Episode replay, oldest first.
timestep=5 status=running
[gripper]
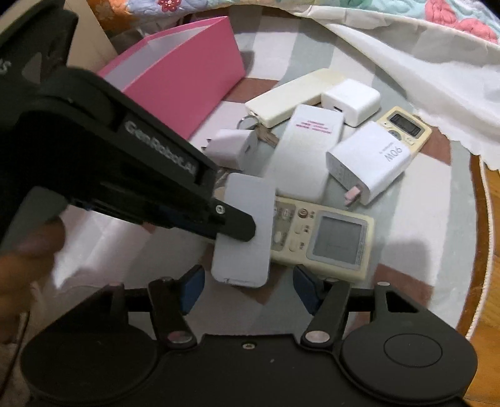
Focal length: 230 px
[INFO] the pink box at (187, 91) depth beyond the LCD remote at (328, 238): 3.2 inches
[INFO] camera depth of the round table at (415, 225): 6.2 inches
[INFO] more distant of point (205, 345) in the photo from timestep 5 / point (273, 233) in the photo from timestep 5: point (273, 233) in the photo from timestep 5
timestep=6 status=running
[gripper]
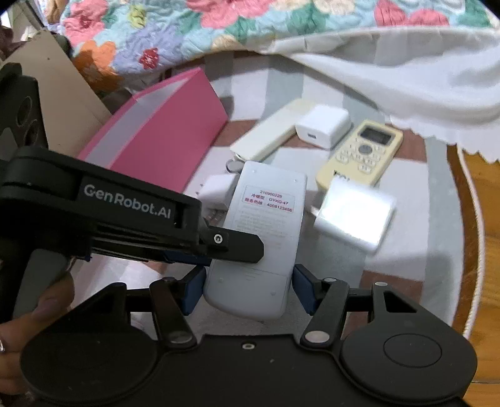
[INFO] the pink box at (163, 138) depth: 10.6 inches
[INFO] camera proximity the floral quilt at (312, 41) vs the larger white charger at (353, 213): the larger white charger
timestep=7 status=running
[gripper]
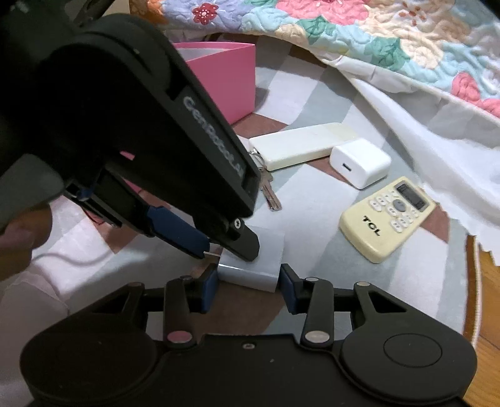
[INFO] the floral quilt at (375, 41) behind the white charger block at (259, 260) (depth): 2.9 inches
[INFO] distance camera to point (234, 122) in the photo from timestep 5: 10.6 inches
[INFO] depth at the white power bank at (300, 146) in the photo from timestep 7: 9.8 inches
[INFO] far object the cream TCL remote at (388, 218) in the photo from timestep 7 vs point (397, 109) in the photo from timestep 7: point (397, 109) in the photo from timestep 7
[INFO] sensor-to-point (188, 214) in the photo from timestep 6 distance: 3.2 inches
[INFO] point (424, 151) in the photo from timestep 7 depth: 8.6 inches
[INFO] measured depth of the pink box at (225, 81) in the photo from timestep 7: 9.8 inches
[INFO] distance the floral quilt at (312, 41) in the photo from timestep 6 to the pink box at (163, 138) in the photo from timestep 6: 9.7 inches
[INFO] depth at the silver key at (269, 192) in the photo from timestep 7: 8.8 inches
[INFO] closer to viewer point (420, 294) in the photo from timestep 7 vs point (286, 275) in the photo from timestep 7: point (286, 275) in the photo from timestep 7
